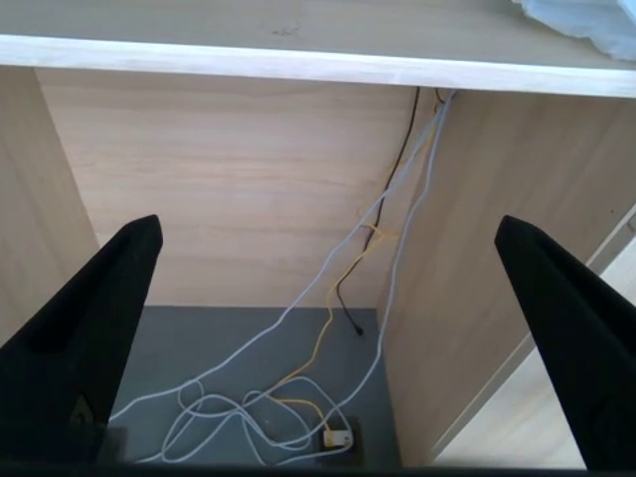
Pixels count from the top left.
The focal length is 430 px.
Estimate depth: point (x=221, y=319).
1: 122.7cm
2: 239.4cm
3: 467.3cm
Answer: 1: 122.7cm
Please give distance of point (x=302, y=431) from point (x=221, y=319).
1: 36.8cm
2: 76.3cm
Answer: 1: 36.8cm
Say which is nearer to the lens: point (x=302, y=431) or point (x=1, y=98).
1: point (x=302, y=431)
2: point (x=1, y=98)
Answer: 2: point (x=1, y=98)
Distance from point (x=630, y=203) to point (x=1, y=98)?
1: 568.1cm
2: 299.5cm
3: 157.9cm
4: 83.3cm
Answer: 4: 83.3cm
